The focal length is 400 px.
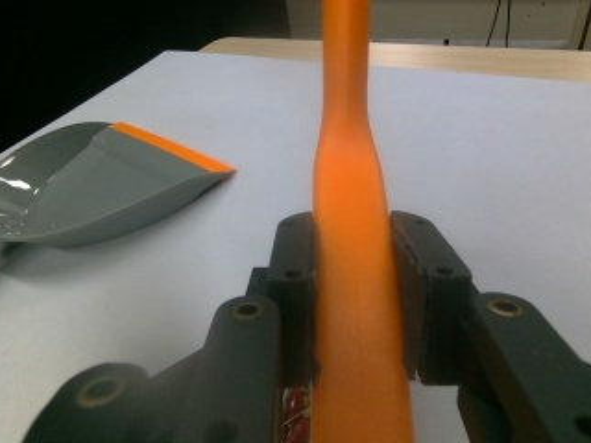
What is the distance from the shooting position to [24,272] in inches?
11.09

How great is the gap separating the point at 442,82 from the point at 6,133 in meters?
0.73

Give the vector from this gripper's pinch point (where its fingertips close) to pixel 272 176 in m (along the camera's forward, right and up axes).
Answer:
(0.187, -0.031, 0.040)

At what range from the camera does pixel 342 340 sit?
0.08m

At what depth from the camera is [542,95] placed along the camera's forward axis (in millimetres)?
299

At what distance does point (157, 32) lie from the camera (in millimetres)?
918

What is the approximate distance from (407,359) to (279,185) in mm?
217

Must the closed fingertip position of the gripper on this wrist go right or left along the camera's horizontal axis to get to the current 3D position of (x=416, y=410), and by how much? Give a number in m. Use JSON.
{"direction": "right", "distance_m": 0.035}

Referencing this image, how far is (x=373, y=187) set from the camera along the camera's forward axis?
0.09 m

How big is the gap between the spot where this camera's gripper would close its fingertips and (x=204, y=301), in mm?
139

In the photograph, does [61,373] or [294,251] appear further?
[61,373]

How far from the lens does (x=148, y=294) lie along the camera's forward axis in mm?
241

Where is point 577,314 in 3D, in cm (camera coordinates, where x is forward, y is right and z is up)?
(17.3, 12.6, -4.2)

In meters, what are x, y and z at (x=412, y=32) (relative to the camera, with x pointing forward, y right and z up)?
(1.383, 0.413, 0.665)

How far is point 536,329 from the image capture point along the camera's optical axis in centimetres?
6.1

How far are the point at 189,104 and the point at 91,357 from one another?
0.28 metres

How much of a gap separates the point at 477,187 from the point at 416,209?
0.137ft

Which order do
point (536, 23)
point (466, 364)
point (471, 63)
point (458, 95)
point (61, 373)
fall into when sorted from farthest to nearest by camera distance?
point (536, 23)
point (471, 63)
point (458, 95)
point (61, 373)
point (466, 364)

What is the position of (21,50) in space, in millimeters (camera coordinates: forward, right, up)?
(710, -471, 295)

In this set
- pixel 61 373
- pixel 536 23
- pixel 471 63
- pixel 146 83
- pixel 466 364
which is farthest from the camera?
pixel 536 23

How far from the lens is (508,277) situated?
0.19 metres

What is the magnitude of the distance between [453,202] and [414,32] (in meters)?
1.35

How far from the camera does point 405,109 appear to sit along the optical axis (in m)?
0.32

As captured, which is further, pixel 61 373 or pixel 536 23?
pixel 536 23

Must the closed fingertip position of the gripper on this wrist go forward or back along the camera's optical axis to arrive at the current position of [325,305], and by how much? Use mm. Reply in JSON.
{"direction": "back", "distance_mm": 27}

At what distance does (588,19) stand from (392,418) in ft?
4.83

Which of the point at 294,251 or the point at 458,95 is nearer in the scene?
the point at 294,251
